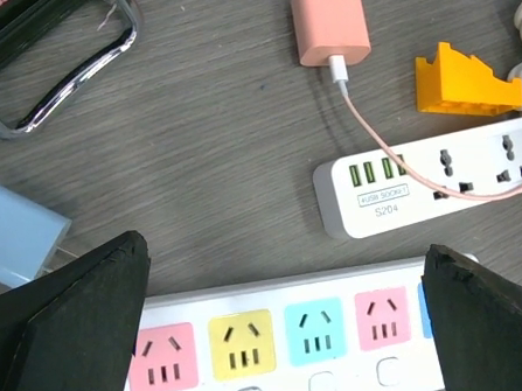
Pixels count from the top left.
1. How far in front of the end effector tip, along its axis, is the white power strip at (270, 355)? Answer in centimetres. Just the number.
2.6
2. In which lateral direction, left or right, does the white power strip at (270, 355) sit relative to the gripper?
left
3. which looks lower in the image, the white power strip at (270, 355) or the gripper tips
the white power strip at (270, 355)
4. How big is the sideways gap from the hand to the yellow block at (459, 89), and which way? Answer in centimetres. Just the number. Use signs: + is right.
10.8
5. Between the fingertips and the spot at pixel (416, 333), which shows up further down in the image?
the spot at pixel (416, 333)
